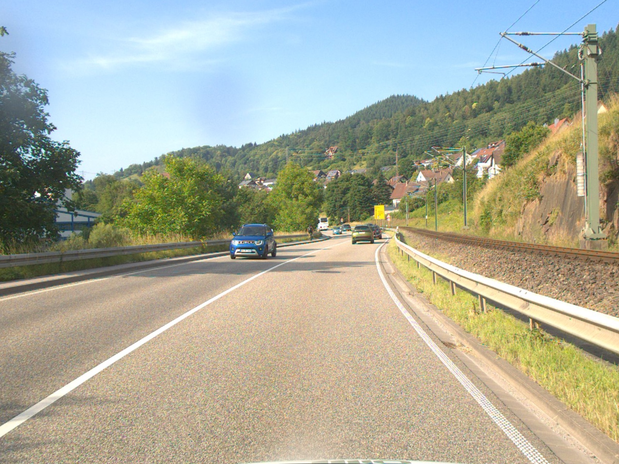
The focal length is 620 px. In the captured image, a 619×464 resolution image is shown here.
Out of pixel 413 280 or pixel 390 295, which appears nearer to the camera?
pixel 390 295

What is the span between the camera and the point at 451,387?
5.88m

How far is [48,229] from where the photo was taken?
23.0 meters

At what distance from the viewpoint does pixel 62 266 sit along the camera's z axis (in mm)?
19074

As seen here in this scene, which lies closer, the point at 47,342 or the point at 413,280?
the point at 47,342

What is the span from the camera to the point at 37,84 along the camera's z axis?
62.1 feet

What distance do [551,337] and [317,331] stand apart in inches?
124

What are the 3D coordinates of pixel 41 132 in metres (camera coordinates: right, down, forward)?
(-7.99, -2.85, 18.90)

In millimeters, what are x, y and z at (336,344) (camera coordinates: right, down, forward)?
(339, 1364, 7936)

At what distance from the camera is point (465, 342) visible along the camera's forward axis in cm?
840

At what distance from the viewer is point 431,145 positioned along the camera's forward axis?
56353 millimetres

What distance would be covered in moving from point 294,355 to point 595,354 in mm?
3268

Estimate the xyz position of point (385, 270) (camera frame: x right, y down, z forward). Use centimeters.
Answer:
(248, 118, 2026)

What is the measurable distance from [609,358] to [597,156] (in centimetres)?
1770

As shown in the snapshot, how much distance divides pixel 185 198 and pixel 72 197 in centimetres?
1407

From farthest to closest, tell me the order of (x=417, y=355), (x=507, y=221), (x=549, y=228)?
(x=507, y=221) → (x=549, y=228) → (x=417, y=355)

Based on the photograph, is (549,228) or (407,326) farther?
(549,228)

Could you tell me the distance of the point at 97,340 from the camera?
7.95m

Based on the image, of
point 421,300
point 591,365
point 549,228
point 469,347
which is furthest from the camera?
point 549,228

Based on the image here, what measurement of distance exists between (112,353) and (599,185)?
22440 mm

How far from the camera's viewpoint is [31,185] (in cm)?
2124

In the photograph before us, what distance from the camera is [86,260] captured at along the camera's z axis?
2064 cm

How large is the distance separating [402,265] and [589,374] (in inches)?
585
